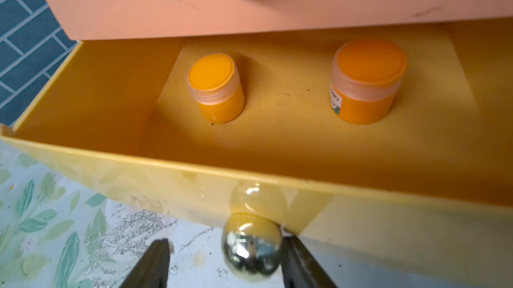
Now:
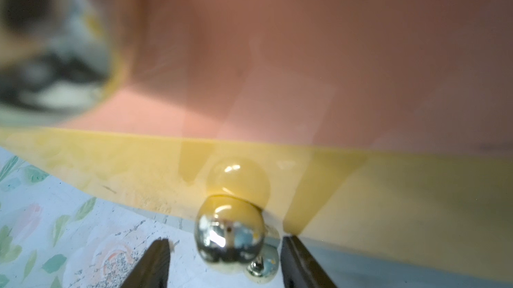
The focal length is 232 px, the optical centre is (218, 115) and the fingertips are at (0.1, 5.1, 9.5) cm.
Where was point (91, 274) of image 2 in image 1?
[130, 207]
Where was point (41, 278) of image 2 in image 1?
[86, 210]
